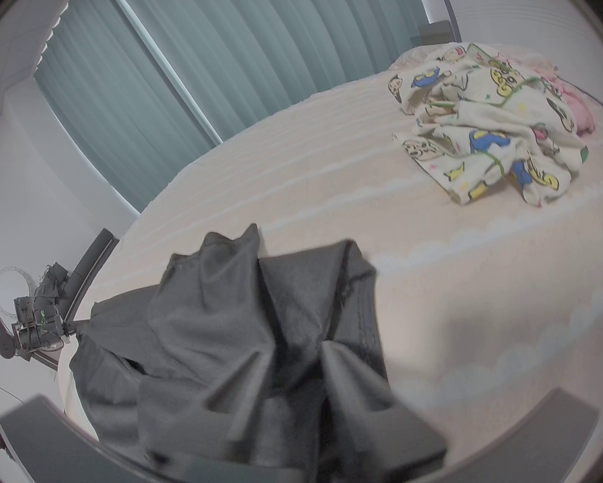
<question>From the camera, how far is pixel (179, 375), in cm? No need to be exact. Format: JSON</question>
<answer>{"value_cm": 13}</answer>
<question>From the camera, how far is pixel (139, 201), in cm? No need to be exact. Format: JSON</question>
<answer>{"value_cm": 180}</answer>
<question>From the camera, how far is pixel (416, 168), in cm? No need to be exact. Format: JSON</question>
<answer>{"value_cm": 16}</answer>
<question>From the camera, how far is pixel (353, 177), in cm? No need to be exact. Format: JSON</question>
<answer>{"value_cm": 19}</answer>
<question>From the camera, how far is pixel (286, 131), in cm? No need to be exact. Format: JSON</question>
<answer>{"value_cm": 47}</answer>
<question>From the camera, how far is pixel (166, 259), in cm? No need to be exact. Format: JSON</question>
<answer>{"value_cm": 27}</answer>
